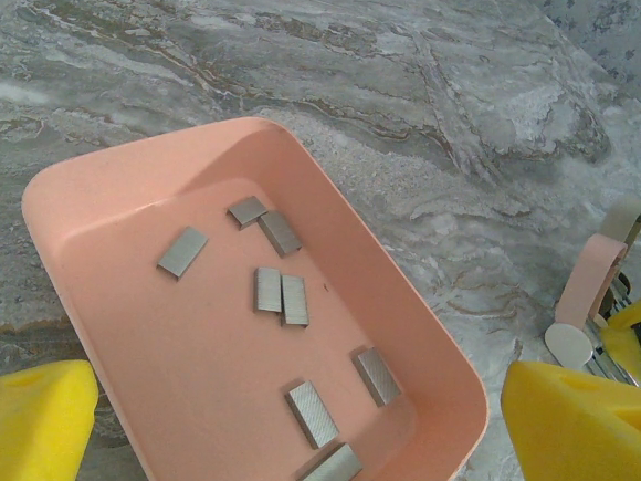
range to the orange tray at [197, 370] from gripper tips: 0.110 m
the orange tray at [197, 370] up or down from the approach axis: down
